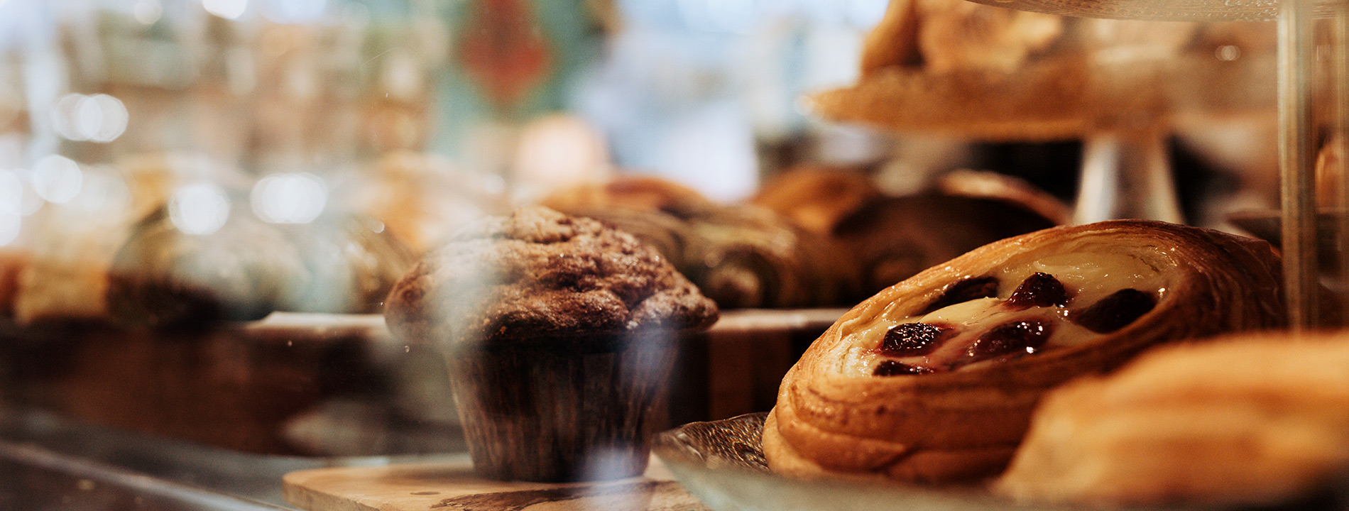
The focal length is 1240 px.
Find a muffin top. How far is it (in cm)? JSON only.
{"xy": [541, 284], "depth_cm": 30.9}
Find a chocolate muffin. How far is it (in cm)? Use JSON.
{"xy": [552, 341], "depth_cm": 31.1}
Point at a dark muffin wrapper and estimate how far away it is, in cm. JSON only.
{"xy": [563, 403], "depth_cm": 32.1}
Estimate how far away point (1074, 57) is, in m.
0.450
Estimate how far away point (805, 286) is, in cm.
46.0
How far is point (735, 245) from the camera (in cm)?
45.7
